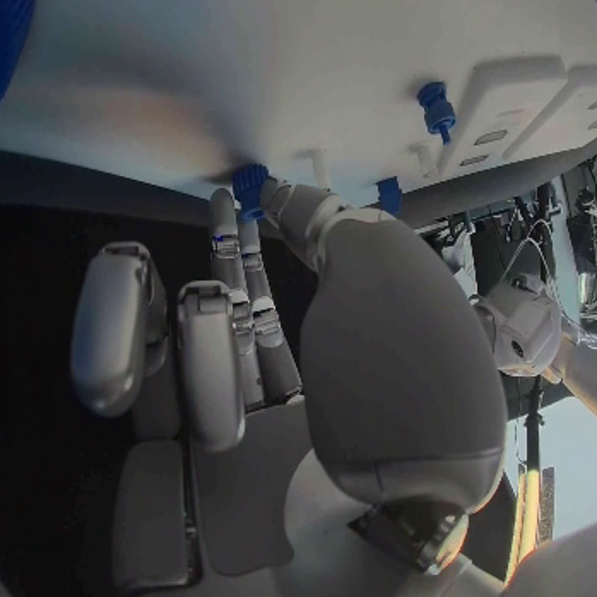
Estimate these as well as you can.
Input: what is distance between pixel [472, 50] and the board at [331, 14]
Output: around 62mm
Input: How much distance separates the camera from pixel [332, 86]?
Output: around 76mm
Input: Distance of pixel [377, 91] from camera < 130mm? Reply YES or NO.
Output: YES
